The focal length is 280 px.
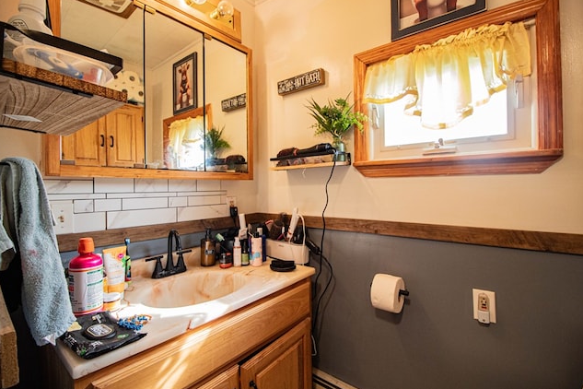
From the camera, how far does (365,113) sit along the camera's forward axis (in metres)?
1.38

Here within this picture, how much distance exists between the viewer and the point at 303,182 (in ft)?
5.33

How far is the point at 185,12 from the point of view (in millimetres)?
1362

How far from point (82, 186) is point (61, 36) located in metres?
0.55

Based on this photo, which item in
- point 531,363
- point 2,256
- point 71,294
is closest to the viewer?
point 2,256

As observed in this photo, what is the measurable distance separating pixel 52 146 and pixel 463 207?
1.57 metres

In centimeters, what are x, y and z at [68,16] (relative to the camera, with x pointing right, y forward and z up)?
(-82, 102, 66)

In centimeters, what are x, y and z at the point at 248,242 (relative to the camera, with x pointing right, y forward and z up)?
(-23, 150, -26)

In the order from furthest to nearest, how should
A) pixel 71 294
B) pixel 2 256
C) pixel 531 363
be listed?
pixel 531 363, pixel 71 294, pixel 2 256

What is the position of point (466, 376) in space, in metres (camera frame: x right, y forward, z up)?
(0.71, 1.13, -0.74)

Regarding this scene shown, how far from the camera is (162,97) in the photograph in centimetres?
129

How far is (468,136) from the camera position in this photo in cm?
114

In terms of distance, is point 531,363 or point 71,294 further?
point 531,363

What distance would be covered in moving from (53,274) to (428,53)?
148 cm

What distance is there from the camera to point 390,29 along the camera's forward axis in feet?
4.26

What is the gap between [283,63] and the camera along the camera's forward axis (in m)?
1.71

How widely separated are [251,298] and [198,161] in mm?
772

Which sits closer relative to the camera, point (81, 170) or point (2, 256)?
point (2, 256)

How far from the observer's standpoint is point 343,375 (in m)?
1.48

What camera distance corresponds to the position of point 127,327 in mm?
785

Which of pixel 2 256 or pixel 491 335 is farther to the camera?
pixel 491 335

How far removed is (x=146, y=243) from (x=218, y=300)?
1.76 ft

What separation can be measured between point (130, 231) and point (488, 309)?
1520mm
